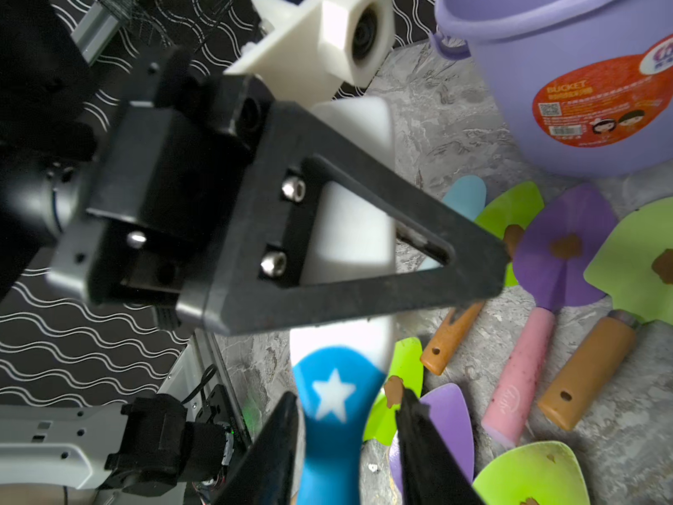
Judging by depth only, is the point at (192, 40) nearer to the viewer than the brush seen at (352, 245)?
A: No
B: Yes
A: No

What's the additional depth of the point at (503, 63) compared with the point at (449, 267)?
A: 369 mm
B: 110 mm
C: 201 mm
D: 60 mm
B: 110 mm

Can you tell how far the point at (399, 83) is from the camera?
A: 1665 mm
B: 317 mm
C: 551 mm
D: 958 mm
C: 551 mm

